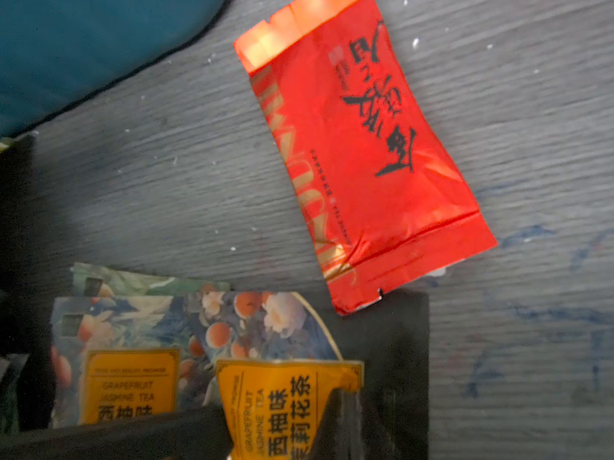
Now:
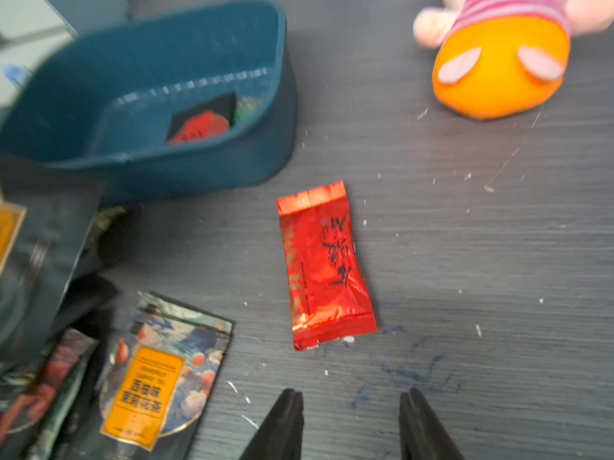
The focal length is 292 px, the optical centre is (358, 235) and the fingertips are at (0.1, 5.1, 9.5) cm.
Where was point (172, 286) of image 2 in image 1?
[113, 247]
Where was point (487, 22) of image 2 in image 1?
out of view
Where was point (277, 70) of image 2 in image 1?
out of view
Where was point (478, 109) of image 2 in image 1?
out of view
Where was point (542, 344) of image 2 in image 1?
out of view
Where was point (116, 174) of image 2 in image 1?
out of view
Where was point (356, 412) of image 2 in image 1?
[481, 402]
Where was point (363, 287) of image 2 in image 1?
[449, 164]
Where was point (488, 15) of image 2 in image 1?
out of view
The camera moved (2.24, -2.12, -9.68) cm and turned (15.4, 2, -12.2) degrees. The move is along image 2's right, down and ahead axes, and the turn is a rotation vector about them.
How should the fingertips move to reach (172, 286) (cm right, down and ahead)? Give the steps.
In image 1: (113, 247)
Lens distortion: small
Corrected for the turn = (113, 247) rotated by (-15.4, -2, 12.2) degrees = (84, 272)
Parallax in x = 84 - 172 = -88 px
Pixels from centre = 84 - 358 = -274 px
Depth = (focal length * move right - pixels from centre * move ahead) / parallax = (292 * 2.24 - (-274) * (-9.68)) / (-88) = (654.08 - 2652.32) / (-88) = -1998.24 / (-88) = 22.7 cm
Right of the camera ≈ -14.4 cm
Down from the camera ≈ 3.7 cm
Offset = (right, down, depth) - fingertips = (-14.4, 3.7, 22.7) - (0.1, 5.1, 9.5) = (-14.5, -1.4, 13.2) cm
Between the fingers? no
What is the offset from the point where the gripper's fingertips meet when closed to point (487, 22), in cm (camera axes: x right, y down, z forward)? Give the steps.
In image 1: out of view, so can't triangulate
Depth ≈ 19.6 cm
Right of the camera ≈ 8.7 cm
Down from the camera ≈ -13.4 cm
Offset = (right, down, depth) - fingertips = (8.7, -13.4, 19.6) - (0.1, 5.1, 9.5) = (8.6, -18.5, 10.1) cm
Between the fingers? no
